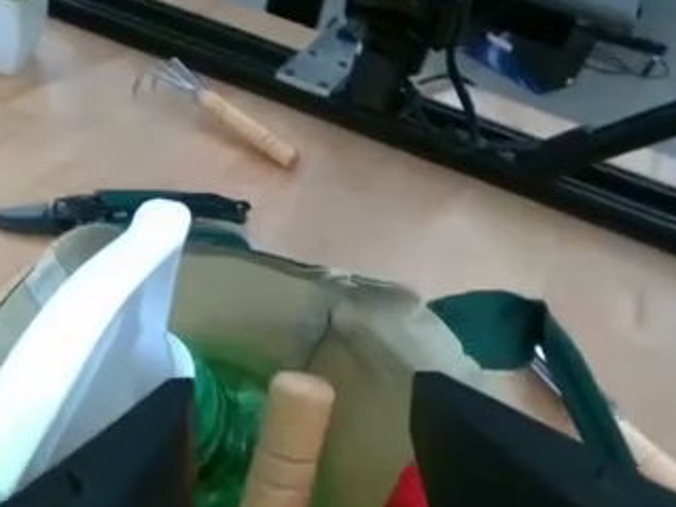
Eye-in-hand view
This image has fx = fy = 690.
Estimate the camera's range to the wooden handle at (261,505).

About 6.5 in.

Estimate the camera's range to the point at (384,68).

About 22.6 in.

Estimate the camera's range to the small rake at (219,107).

About 20.8 in.

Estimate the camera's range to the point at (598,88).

About 128.2 in.

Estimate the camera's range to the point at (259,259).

About 8.4 in.

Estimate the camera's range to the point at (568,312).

About 18.6 in.

